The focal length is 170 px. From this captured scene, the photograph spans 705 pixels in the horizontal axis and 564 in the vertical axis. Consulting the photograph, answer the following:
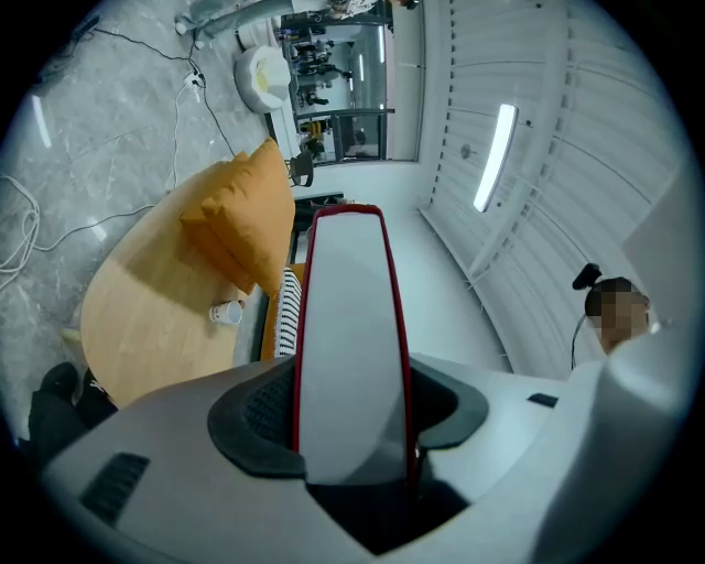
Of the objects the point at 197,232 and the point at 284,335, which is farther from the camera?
the point at 284,335

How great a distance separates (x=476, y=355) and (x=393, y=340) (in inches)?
89.65

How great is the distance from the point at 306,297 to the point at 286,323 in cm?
136.9

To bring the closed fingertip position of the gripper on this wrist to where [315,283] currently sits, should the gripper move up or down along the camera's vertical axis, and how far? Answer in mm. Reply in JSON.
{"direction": "up", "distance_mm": 50}

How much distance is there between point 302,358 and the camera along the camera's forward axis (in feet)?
0.252

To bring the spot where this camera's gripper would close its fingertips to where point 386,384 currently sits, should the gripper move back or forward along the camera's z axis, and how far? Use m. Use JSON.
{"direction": "back", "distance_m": 0.042}

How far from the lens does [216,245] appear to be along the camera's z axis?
0.400m

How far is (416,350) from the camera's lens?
5.617 ft

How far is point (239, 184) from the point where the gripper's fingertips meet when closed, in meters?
0.441

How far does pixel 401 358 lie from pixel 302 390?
0.164 feet

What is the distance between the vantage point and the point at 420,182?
284.7 cm

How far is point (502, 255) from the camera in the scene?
164.1 centimetres

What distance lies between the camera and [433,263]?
249.4 cm

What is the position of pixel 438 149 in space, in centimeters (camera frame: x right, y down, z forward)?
(159.5, -229.9, 233.6)

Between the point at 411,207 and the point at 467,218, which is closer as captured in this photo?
the point at 467,218

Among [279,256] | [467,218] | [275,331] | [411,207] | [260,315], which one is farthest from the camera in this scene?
[411,207]

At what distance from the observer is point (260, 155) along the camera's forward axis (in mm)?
436

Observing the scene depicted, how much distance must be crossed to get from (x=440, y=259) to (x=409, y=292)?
90.6 cm

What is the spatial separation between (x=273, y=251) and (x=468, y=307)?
242.7 centimetres

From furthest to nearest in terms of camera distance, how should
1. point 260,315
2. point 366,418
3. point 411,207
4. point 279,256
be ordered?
point 411,207, point 260,315, point 279,256, point 366,418

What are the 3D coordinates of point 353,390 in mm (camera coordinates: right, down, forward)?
(1, 52, 68)

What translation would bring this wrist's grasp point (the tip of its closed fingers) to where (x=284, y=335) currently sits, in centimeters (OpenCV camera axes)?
(-52.3, 40.8, 112.3)

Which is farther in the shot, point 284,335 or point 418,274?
point 418,274

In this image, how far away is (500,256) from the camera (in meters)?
1.679

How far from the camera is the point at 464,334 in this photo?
5.772 ft

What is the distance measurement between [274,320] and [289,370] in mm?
1390

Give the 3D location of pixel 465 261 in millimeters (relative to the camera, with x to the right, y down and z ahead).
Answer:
(1774, -243, 2257)
